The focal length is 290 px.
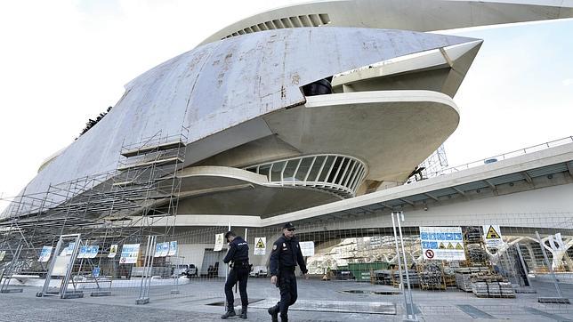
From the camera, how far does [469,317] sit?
15.0 ft

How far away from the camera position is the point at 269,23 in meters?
34.8

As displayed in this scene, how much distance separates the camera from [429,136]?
20.7 metres

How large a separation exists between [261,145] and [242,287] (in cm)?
1614

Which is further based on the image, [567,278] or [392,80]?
[392,80]

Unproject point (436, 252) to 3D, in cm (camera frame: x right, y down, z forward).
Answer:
(276, 168, 524)

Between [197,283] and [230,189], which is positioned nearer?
[197,283]

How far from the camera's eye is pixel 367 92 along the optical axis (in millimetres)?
16391

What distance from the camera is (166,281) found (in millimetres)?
13648

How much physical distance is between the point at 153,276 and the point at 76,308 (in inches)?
413

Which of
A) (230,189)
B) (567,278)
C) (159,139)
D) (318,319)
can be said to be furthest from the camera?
(230,189)

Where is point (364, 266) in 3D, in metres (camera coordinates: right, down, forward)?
(4.72, 6.40, 17.30)

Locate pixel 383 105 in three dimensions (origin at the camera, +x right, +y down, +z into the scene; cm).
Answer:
(560, -320, 1639)

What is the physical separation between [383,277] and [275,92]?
38.1ft

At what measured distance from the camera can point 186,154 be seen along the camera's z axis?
1867 cm

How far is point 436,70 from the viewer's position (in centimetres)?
2158

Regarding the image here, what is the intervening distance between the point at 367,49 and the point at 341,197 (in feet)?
36.5

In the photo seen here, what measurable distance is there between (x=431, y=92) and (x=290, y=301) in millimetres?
15981

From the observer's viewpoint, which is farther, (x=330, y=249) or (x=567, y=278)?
(x=330, y=249)

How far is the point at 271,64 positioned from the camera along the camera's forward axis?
19.2 meters

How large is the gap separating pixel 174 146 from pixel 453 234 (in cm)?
1576

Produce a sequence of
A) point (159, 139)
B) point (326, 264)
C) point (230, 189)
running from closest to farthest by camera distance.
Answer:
point (159, 139), point (230, 189), point (326, 264)

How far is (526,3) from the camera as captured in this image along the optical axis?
772 inches
